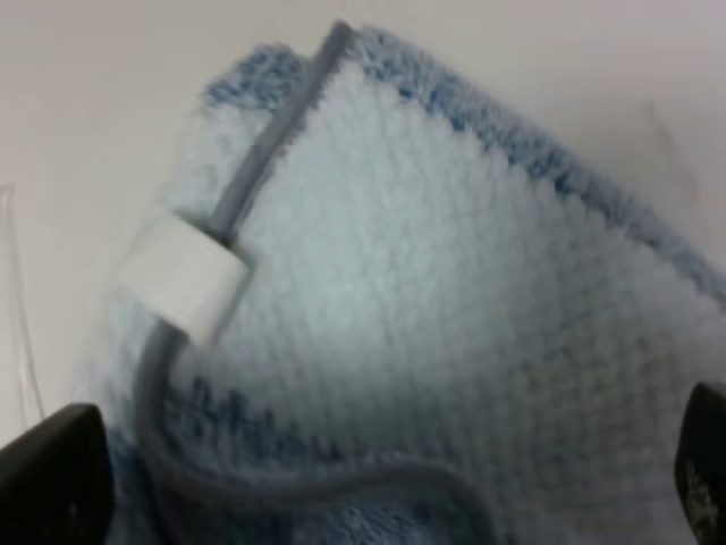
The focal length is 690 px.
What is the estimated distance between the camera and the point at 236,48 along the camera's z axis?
0.21m

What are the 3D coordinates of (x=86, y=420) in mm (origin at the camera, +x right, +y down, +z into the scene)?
(-46, 24, 114)

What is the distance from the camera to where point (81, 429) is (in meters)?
0.11

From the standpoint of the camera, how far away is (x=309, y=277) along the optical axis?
0.19 metres

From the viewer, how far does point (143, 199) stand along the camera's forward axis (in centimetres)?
20.7

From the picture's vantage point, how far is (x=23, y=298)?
199 mm

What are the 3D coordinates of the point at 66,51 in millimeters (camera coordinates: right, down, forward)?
(-88, -66, 203)

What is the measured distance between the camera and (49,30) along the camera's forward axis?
0.662ft

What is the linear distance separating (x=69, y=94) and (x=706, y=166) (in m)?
0.20

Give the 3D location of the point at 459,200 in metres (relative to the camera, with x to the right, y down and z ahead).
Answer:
(0.026, -0.022, 0.199)

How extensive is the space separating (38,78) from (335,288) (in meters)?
0.11

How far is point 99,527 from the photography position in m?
0.12

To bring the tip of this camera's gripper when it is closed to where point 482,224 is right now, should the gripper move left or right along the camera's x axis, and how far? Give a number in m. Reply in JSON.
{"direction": "right", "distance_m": 0.030}

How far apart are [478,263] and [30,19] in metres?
0.15

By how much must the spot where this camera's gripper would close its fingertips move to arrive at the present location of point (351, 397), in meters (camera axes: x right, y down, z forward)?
(-0.008, 0.004, 0.070)

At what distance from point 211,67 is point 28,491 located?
0.15 meters

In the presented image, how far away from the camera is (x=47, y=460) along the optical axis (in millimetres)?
101

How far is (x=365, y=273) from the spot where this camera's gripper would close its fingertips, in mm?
77

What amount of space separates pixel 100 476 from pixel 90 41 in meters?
0.14

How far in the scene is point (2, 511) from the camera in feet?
0.29
